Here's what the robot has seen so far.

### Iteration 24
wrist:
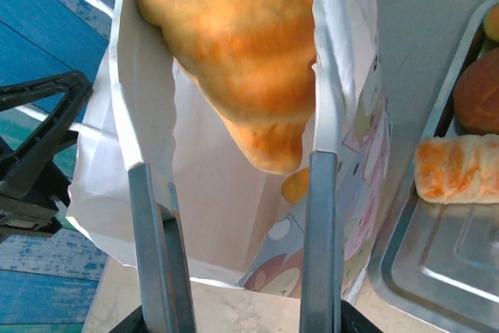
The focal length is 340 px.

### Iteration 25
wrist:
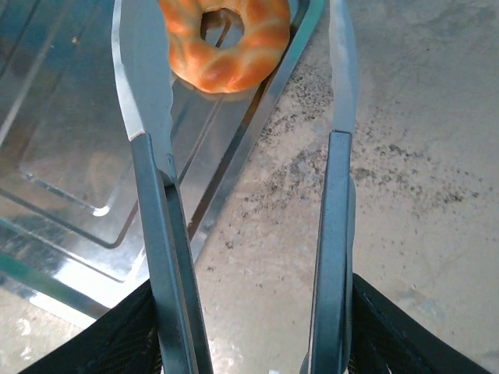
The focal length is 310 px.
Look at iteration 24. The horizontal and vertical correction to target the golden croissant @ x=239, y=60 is 0.2cm to the left and 6.3cm up.
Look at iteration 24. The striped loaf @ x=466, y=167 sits 27.7cm from the gripper's fingertips.
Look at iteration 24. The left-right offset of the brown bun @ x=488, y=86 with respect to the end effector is 21.9cm to the right.
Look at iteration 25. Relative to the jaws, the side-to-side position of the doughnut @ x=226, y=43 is 2.4cm to the left.
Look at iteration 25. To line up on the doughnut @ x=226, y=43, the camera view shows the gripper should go up.
